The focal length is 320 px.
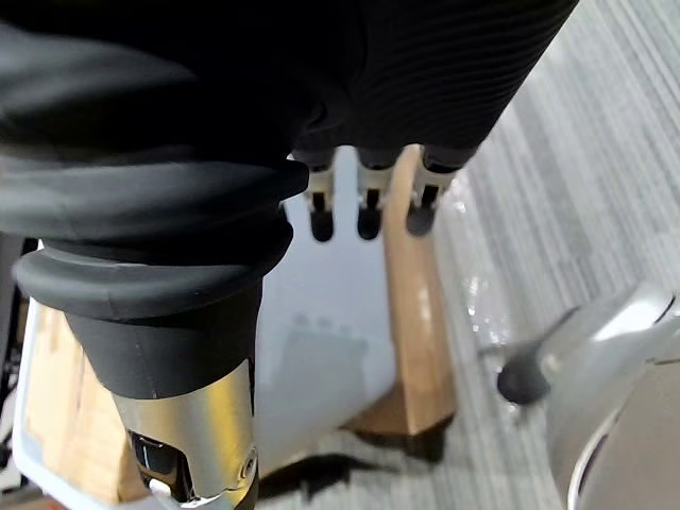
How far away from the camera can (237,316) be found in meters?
0.07

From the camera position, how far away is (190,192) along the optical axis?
0.05 metres

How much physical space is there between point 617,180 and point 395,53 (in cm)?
65.9

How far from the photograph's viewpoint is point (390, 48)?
0.214 ft

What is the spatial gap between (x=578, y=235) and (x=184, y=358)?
0.66 meters

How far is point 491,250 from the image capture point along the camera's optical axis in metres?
0.60

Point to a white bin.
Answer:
(308, 351)

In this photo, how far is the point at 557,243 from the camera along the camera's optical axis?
556 millimetres

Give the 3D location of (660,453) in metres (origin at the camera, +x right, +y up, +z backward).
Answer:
(0.148, -0.084, -0.143)

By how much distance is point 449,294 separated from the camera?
0.63 metres

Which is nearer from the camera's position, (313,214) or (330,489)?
(313,214)

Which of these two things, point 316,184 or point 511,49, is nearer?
point 511,49

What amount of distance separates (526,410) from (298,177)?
61.8 centimetres

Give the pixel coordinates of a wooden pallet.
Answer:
(413, 320)

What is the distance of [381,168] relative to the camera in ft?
0.45

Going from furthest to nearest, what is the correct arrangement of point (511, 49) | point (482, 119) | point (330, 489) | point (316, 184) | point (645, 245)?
1. point (330, 489)
2. point (645, 245)
3. point (316, 184)
4. point (482, 119)
5. point (511, 49)

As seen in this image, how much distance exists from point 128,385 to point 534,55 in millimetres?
115

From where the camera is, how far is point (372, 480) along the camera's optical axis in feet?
2.14

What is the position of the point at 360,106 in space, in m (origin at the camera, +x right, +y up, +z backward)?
(0.007, 0.040, -0.081)
